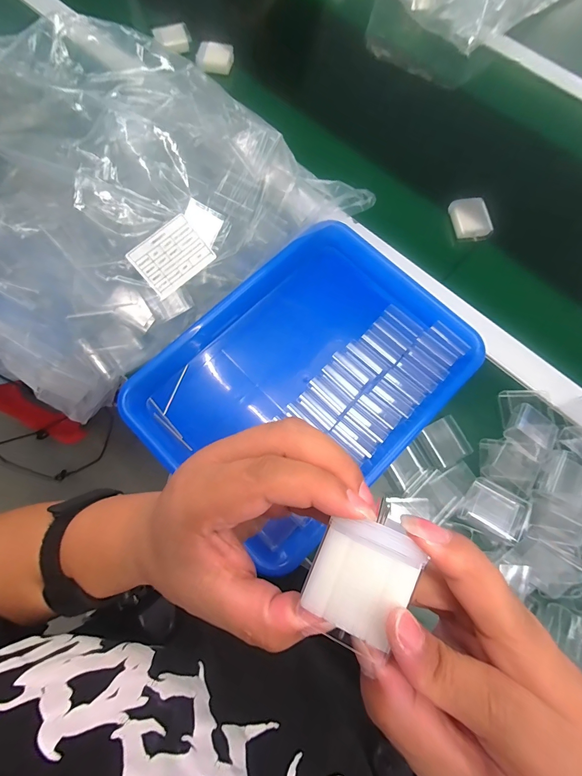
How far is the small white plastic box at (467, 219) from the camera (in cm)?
43.9
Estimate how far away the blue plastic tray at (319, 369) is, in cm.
36.8
